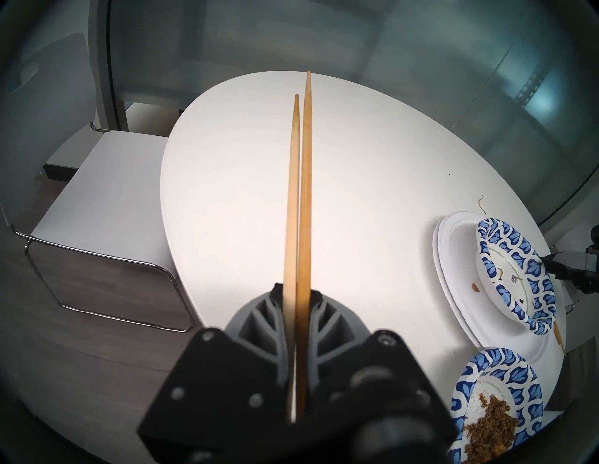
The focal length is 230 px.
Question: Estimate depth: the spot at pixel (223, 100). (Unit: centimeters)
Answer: Depth: 38.2 cm.

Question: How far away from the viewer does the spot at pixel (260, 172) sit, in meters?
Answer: About 0.298 m.

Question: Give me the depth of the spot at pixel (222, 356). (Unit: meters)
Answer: Roughly 0.069 m from the viewpoint.

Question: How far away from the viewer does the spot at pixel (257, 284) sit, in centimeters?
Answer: Maybe 20.8 cm.

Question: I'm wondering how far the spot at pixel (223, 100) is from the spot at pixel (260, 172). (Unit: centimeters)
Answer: I get 19.3 cm.

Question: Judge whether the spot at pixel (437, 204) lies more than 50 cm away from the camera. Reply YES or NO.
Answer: NO

